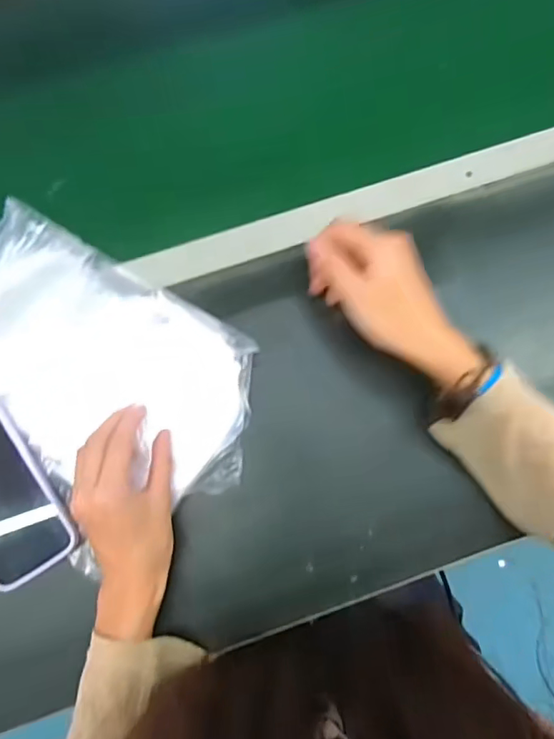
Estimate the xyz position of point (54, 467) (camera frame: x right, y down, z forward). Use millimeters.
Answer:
(-184, 82, 456)

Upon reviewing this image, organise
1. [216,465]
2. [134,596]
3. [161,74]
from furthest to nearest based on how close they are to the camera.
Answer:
[161,74]
[216,465]
[134,596]

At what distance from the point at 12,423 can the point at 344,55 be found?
2.802 ft

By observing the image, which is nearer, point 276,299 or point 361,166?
point 276,299

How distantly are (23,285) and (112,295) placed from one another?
0.228 ft

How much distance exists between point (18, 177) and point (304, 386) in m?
0.59

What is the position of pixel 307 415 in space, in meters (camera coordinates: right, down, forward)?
(0.032, 0.047, 0.549)

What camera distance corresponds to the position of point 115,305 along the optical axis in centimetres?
48.0

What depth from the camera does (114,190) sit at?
3.141 ft

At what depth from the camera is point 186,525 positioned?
0.47 meters

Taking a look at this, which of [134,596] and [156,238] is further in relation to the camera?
[156,238]

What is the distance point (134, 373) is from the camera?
0.50 m

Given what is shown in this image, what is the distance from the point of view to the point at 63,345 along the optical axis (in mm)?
476

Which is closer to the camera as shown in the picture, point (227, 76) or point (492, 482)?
point (492, 482)

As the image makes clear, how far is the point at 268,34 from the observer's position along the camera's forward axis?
3.179ft

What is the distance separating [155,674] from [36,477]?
179 mm

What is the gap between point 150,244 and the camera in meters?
1.02

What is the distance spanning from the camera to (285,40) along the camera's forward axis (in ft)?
3.19

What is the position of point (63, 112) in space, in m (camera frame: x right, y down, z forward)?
(-0.328, -0.395, 0.865)

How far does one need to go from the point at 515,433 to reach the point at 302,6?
87.2 cm

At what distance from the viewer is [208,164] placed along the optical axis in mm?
1024

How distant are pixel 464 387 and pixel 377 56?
787 mm

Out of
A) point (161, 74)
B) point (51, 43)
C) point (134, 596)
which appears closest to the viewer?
point (134, 596)
